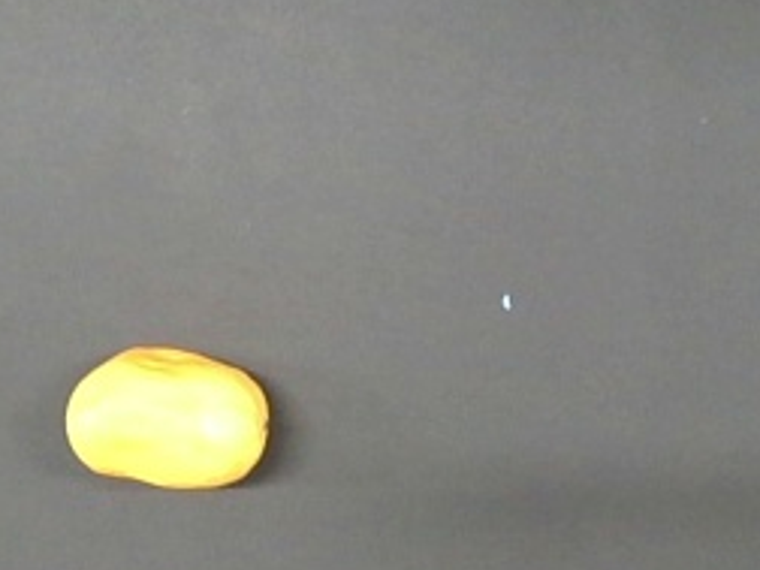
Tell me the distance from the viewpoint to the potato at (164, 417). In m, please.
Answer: The camera is 0.514m from the potato at (164, 417).
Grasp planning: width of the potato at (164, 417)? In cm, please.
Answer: The potato at (164, 417): about 6.3cm.
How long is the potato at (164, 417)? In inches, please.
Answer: Somewhere around 3.6in.
